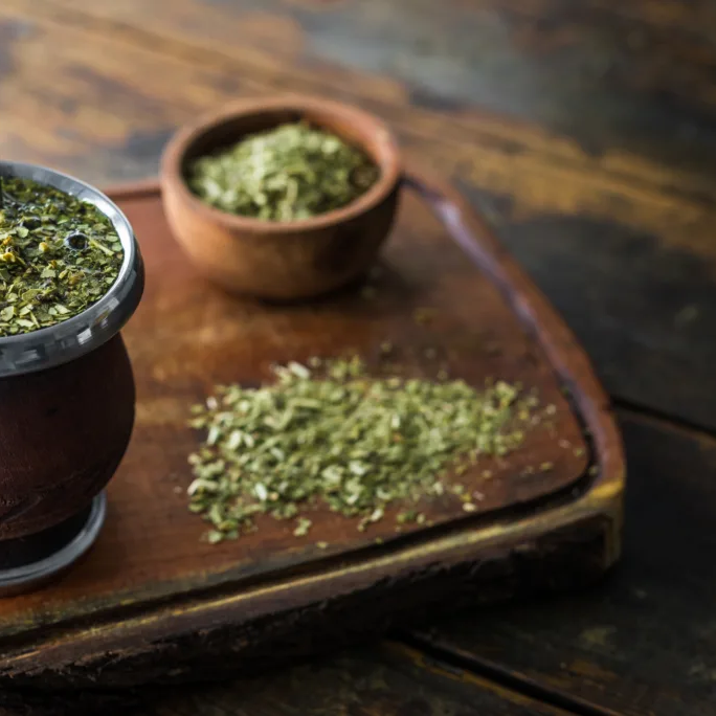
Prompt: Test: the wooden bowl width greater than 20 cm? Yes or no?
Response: no

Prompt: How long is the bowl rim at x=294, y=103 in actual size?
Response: 8.4 cm

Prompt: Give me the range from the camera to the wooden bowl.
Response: 61.8 cm

